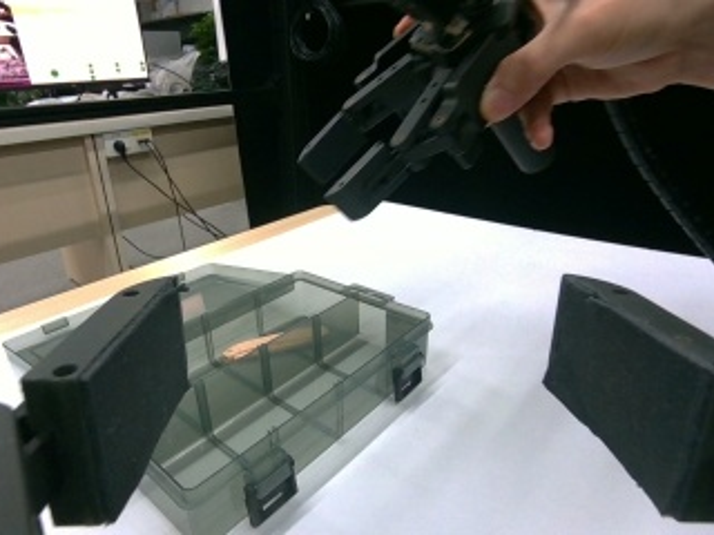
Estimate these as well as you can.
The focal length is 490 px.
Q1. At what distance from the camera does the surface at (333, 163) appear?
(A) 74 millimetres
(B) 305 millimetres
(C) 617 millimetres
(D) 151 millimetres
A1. B

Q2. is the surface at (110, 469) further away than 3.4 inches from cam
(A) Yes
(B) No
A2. B

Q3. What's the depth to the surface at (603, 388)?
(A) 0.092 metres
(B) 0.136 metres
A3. A

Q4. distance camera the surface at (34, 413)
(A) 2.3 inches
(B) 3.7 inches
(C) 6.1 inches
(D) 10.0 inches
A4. A

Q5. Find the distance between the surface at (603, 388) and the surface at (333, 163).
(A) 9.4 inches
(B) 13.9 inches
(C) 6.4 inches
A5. A

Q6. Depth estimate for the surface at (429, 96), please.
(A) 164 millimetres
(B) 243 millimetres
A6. B

